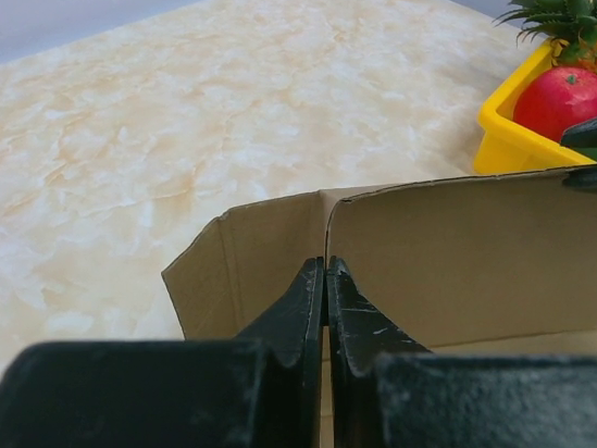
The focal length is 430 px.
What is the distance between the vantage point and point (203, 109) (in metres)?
0.394

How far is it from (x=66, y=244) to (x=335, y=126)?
0.784 ft

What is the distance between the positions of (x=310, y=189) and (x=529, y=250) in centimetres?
18.4

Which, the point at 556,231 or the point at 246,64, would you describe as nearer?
the point at 556,231

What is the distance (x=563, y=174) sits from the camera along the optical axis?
157 millimetres

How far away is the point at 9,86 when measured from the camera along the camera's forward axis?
39.3 cm

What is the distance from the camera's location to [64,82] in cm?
40.5

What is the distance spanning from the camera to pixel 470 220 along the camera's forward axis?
170mm

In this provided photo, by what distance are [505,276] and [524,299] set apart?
2.4 cm

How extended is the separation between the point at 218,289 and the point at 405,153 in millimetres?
260

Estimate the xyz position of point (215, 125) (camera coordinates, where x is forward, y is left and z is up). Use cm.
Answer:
(38.1, 7.3, 8.8)

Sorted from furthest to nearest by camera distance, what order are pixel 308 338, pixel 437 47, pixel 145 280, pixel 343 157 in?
pixel 437 47
pixel 343 157
pixel 145 280
pixel 308 338

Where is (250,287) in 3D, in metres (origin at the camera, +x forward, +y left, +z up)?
(0.174, 0.019, -0.026)

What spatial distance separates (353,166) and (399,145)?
0.056 meters

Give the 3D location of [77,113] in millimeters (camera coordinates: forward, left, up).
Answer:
(376, 191, 96)

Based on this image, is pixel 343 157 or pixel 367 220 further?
pixel 343 157

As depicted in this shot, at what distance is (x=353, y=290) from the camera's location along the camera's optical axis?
111 millimetres

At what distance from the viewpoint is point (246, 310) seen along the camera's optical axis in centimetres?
17.9

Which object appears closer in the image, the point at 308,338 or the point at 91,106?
the point at 308,338

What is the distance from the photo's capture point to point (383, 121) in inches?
15.96

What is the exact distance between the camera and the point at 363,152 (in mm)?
372

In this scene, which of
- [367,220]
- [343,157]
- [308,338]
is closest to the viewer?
[308,338]

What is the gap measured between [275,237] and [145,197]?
7.44 inches
